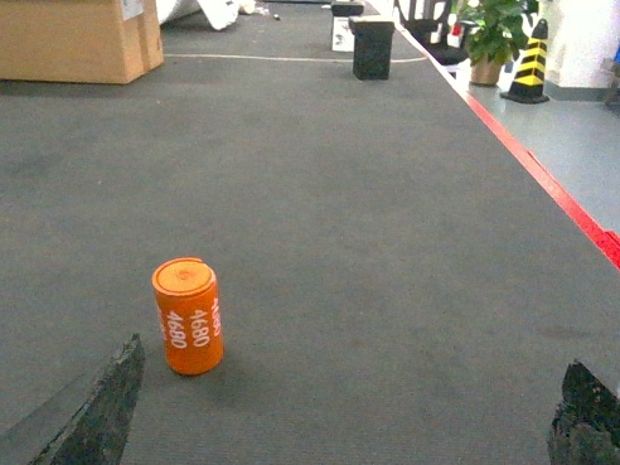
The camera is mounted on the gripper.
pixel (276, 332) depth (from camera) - 43.1 cm
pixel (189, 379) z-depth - 37.8 cm
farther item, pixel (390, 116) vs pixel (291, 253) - pixel (390, 116)
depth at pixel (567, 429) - 9.3 cm
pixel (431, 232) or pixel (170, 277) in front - pixel (170, 277)
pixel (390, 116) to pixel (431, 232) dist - 46.9 cm
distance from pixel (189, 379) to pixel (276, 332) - 8.6 cm
